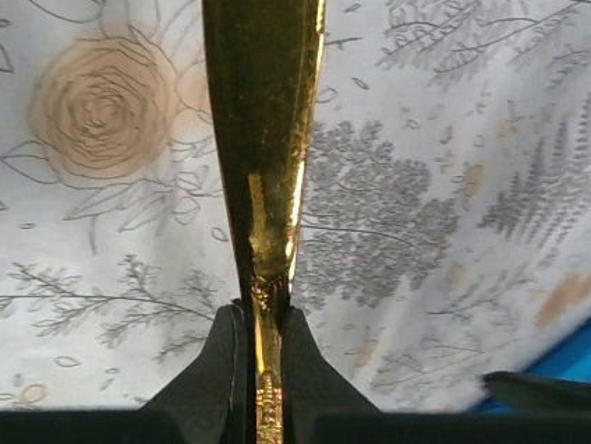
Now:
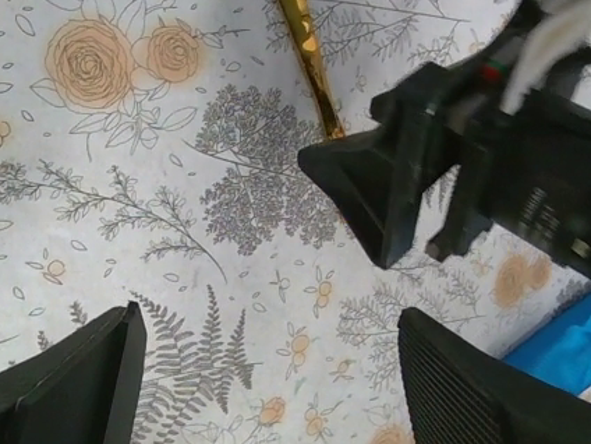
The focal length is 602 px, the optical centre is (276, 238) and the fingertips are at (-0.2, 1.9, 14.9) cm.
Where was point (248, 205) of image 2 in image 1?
[304, 275]
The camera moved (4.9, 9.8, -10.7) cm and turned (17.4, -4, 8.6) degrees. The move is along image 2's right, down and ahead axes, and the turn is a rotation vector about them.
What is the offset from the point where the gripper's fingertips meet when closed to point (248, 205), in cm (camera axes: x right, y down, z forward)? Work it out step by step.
Same point in image 1: (304, 275)
Lens distortion: small
Corrected for the turn = (304, 275) rotated by (-17.4, 4, -8.6) degrees = (370, 460)
Shift in y = 460 - 205 = 255 px
Pixels from centre = 460 - 238 = 222 px
Depth = (focal length × move down - pixels from centre × move ahead) / shift = (602 × 9.8 - 222 × (-10.7)) / 255 = (5899.6 - (-2375.4)) / 255 = 8275 / 255 = 32.5 cm
Right of the camera = (x - centre x) × depth / focal length = (248 - 276) × 32.5 / 602 = -1.5 cm
Down from the camera = (y - centre y) × depth / focal length = (205 - 238) × 32.5 / 602 = -1.8 cm
From the fingertips = (right, down, depth) - fingertips = (-1.5, -1.8, 32.5) - (-0.2, 1.9, 14.9) = (-1.3, -3.7, 17.6) cm
Would the fingertips close on that exact spot? no
